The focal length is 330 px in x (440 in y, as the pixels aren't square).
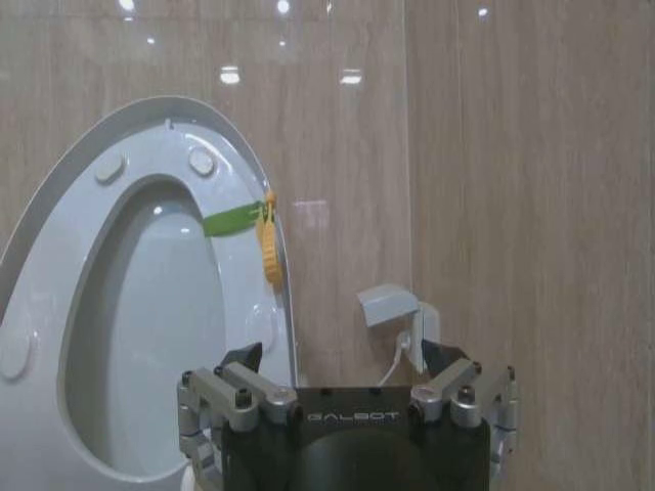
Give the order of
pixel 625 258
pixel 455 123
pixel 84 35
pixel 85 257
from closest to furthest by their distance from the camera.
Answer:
pixel 625 258
pixel 85 257
pixel 455 123
pixel 84 35

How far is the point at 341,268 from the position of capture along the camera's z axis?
30.48 inches

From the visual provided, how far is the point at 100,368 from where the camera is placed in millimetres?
456

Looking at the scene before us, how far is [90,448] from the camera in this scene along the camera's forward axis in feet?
1.40

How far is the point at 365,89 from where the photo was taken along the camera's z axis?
80.1 cm

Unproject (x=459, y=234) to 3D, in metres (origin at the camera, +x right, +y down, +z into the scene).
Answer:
(0.240, -0.024, 0.615)

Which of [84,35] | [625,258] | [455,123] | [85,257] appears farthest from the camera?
[84,35]

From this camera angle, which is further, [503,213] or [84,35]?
[84,35]

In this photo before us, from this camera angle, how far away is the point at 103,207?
1.510 feet

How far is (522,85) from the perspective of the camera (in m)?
0.43

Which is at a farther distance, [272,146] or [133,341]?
[272,146]

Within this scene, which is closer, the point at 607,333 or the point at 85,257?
the point at 607,333

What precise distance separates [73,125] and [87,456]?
58.0cm

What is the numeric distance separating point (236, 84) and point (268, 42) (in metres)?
0.11

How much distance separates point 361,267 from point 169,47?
58.2cm

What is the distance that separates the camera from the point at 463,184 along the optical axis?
59.4cm

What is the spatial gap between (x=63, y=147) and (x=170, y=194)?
16.29 inches

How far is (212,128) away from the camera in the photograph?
20.66 inches

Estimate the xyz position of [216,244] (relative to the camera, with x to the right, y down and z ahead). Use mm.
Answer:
(-156, -7, 453)

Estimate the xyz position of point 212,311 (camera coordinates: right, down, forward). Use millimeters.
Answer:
(-175, 67, 490)

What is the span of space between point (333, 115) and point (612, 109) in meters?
0.56

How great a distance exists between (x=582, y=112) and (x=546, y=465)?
0.32 m

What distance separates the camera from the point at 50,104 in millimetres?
715
